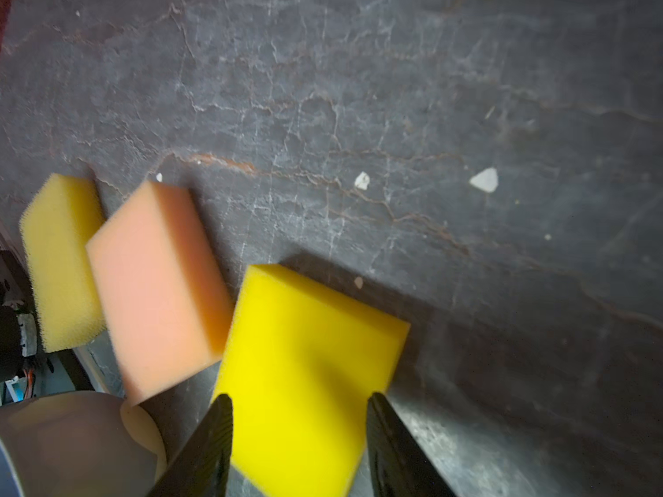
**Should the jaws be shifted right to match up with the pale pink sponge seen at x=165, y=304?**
no

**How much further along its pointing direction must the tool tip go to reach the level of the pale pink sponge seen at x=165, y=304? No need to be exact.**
6 cm

